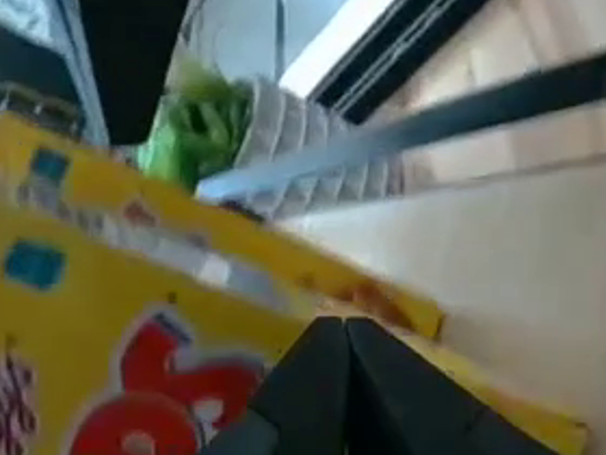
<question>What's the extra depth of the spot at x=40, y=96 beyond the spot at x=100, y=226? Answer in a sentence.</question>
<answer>Taking the spot at x=100, y=226 as the reference, the spot at x=40, y=96 is farther away by 432.7 centimetres.</answer>
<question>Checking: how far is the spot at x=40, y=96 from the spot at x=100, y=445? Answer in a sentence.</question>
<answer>Between the spot at x=40, y=96 and the spot at x=100, y=445, the distance is 471.4 centimetres.</answer>
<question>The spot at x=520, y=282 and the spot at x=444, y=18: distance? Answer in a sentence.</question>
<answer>The spot at x=520, y=282 and the spot at x=444, y=18 are 39.1 centimetres apart.</answer>
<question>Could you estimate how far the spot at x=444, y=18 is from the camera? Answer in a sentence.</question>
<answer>Relative to the camera, the spot at x=444, y=18 sits at a depth of 51.8 centimetres.</answer>
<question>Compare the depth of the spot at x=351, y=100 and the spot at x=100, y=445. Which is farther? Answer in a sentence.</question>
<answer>Of the spot at x=351, y=100 and the spot at x=100, y=445, the one with the larger depth is the spot at x=351, y=100.</answer>
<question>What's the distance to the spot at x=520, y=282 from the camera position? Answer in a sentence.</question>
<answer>The estimated depth of the spot at x=520, y=282 from the camera is 16.8 centimetres.</answer>
